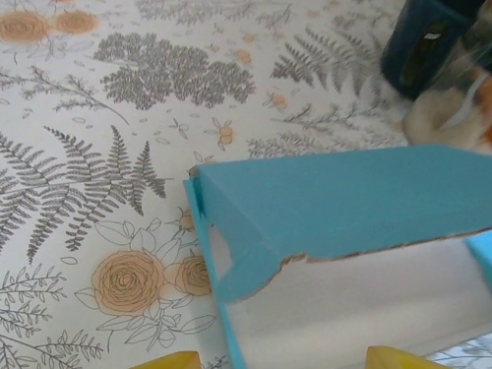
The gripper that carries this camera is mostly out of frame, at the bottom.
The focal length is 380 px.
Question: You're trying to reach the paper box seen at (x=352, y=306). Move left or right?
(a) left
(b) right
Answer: b

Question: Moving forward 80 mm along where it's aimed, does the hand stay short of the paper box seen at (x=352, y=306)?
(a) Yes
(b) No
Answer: a

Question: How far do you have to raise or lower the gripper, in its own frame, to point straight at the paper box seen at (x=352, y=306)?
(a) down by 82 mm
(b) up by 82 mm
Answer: a

